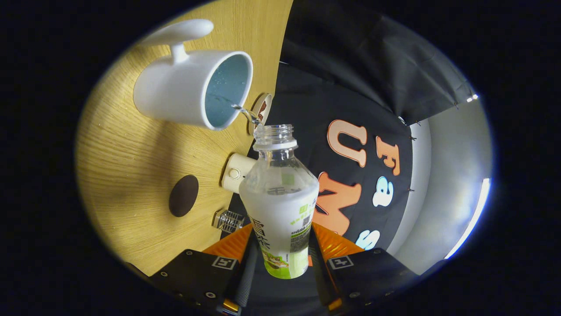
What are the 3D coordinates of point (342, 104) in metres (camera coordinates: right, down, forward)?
(0.399, -0.466, 0.852)

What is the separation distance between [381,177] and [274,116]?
33.23 inches

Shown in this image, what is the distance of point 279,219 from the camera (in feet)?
0.27

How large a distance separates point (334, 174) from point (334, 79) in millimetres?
767

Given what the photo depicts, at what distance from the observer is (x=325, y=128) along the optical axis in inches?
31.14

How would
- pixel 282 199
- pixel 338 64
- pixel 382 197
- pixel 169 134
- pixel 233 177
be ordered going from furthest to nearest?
1. pixel 382 197
2. pixel 338 64
3. pixel 233 177
4. pixel 169 134
5. pixel 282 199

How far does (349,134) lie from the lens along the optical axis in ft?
2.70

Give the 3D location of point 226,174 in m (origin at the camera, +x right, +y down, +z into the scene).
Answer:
(-0.163, 0.037, 0.383)

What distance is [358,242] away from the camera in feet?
2.38

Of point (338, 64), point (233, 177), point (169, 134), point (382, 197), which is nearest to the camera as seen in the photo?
point (169, 134)

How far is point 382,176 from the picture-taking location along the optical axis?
32.97 inches

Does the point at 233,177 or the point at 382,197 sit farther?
the point at 382,197

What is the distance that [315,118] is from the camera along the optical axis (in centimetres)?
79.0

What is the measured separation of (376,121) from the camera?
0.91 meters

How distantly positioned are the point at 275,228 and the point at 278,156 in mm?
56

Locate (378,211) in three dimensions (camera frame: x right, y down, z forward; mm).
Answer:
(655, 381, 793)

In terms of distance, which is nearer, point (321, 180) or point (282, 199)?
point (282, 199)

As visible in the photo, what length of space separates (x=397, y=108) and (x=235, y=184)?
143.7cm

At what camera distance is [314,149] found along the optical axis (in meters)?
0.75

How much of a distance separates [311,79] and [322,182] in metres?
0.79

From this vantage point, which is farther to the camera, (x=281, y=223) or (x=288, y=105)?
(x=288, y=105)

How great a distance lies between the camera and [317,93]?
0.82 meters
